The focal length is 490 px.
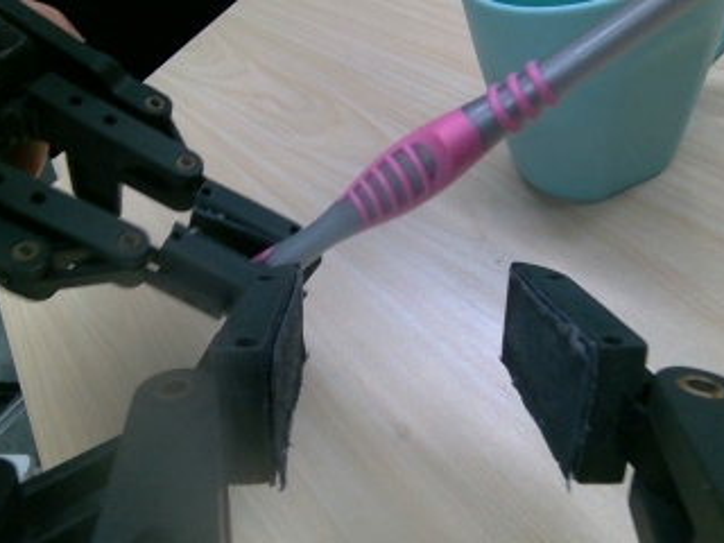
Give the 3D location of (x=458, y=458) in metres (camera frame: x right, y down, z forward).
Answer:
(0.036, 0.070, 0.185)

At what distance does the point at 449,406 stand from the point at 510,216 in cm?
9.3

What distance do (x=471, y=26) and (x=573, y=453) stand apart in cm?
14.9

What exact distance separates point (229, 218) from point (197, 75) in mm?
325

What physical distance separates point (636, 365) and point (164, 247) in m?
0.111

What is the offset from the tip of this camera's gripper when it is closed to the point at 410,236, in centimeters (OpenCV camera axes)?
(1.5, -2.4, 13.3)

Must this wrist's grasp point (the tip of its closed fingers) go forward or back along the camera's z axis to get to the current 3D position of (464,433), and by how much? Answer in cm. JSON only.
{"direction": "forward", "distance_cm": 7.6}

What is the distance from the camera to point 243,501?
0.206m

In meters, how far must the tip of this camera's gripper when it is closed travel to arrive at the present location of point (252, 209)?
0.060

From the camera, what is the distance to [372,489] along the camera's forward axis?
0.624ft

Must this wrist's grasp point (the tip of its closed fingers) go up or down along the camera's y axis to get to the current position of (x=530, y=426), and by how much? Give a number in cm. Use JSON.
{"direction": "down", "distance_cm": 5.1}

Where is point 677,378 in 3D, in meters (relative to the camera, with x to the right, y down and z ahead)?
(0.043, 0.015, 0.067)

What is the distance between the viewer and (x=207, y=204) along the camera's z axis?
147 millimetres

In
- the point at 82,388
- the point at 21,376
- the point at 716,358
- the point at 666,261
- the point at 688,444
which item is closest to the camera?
the point at 688,444

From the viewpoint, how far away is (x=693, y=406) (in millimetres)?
62

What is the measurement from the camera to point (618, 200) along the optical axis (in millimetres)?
214

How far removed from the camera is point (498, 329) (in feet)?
0.671

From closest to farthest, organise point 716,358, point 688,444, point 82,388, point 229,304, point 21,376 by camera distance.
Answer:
1. point 688,444
2. point 229,304
3. point 716,358
4. point 82,388
5. point 21,376

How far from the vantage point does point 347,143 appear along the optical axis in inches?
11.76

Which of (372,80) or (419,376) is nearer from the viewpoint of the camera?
(419,376)

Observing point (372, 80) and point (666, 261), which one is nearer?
point (666, 261)

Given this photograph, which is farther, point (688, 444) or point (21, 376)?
point (21, 376)

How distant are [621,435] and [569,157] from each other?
0.146 meters

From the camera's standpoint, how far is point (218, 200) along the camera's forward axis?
0.147m

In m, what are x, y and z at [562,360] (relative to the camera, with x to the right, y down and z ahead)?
(0.032, 0.014, 0.078)

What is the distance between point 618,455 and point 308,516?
15.1 cm

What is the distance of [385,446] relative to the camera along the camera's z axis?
0.197m
